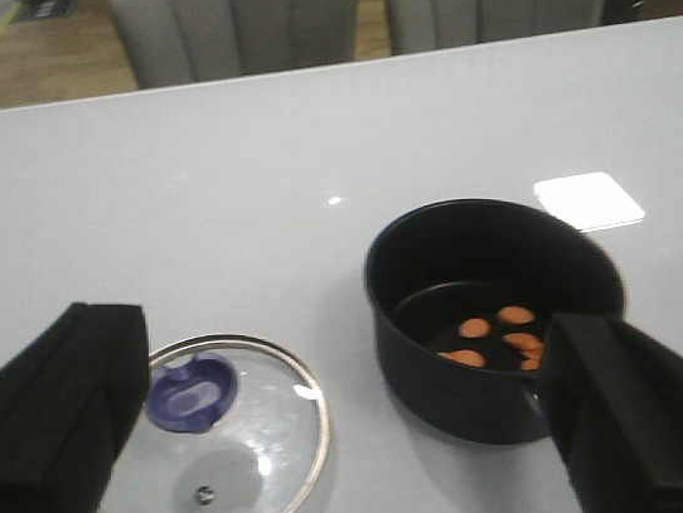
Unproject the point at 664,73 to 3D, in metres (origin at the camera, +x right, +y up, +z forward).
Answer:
(0.431, 0.244, 0.815)

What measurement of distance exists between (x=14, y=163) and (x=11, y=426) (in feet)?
2.43

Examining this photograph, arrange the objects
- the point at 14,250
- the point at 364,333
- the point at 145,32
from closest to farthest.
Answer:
the point at 364,333 → the point at 14,250 → the point at 145,32

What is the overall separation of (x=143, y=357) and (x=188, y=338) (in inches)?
16.05

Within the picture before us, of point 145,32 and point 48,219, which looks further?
point 145,32

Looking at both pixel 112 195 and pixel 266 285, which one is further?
pixel 112 195

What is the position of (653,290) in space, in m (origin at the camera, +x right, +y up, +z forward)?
(0.258, -0.028, 0.518)

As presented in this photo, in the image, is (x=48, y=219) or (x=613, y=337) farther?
(x=48, y=219)

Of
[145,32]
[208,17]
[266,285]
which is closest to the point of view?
[266,285]

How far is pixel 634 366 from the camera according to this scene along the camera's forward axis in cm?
8.7

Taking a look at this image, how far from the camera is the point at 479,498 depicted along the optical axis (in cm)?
39.7

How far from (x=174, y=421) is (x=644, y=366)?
0.35 m

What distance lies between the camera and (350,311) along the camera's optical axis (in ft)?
1.68

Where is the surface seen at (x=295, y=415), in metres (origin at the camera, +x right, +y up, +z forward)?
(-0.033, -0.112, 0.448)

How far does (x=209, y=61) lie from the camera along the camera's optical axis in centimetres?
127.9

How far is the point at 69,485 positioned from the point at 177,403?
34.2 centimetres

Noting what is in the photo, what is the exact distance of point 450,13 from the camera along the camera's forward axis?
4.277 ft

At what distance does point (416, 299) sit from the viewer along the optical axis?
1.688ft

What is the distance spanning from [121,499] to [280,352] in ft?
0.47

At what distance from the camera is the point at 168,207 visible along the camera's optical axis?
0.64 m

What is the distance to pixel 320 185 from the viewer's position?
0.66 m

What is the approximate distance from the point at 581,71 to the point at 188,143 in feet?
1.75

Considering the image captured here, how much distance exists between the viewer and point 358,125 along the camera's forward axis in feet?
2.47
